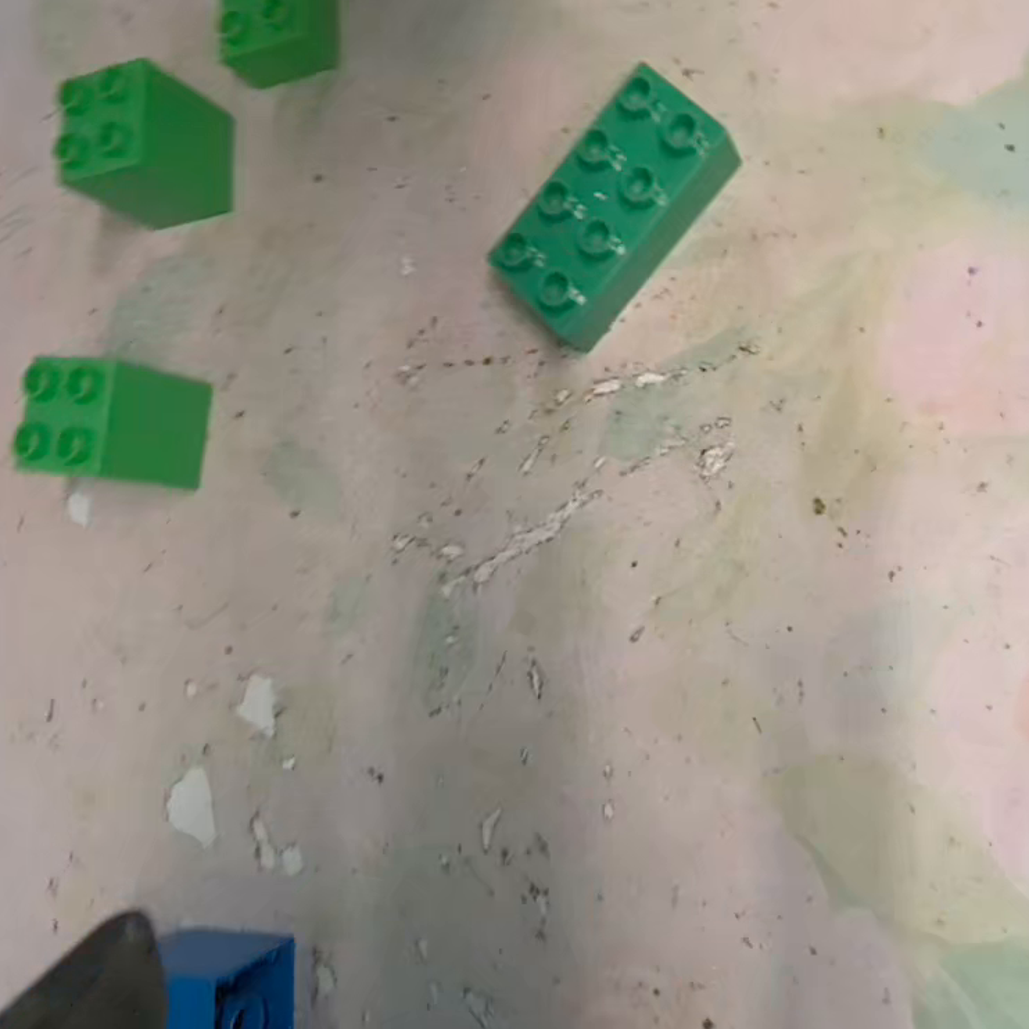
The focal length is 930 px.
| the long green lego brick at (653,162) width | 3.4 centimetres |
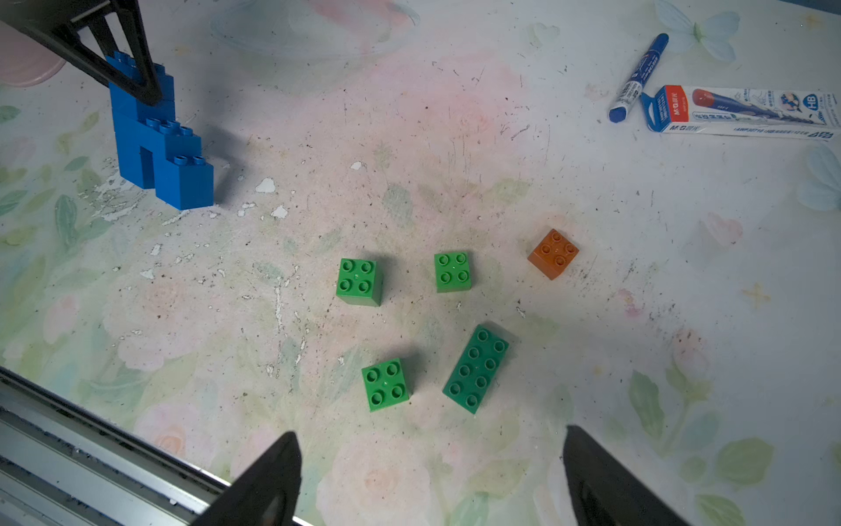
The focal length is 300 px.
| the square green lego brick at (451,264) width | 3.2 centimetres |
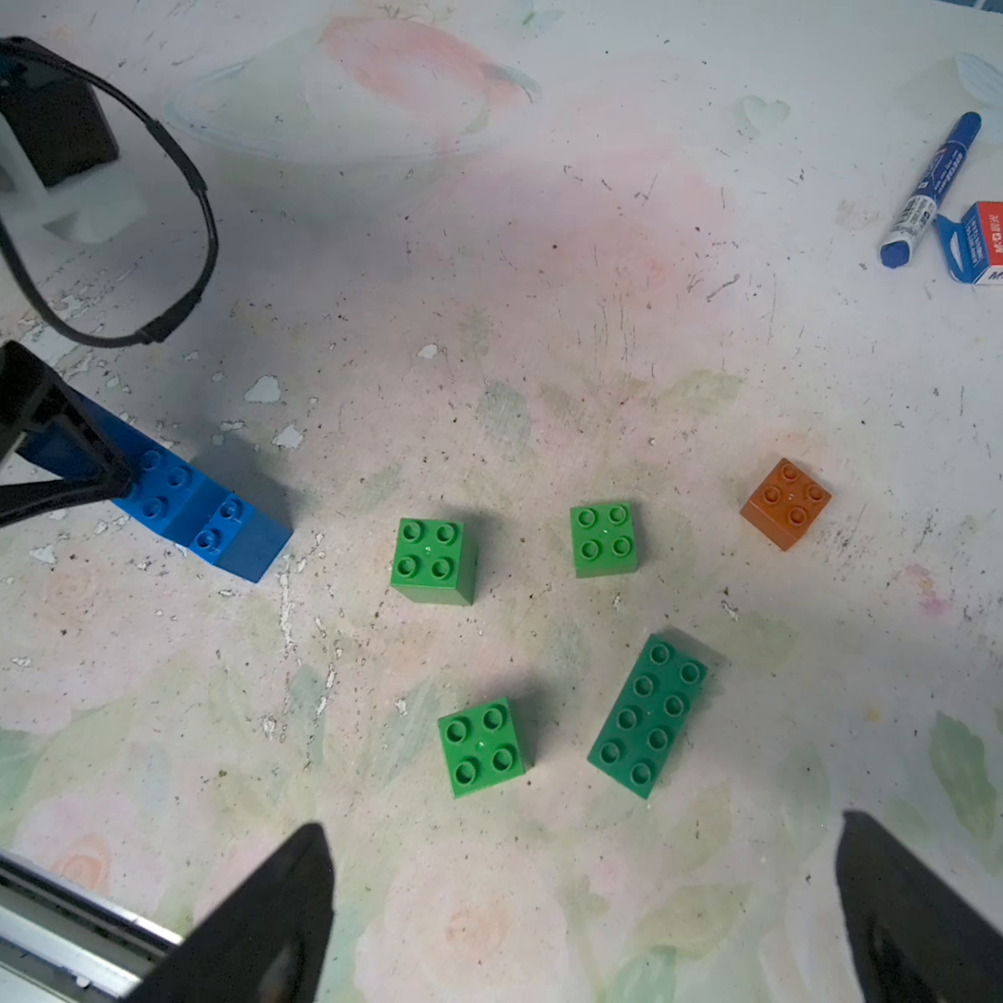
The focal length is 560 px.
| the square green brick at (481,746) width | 3.2 centimetres |
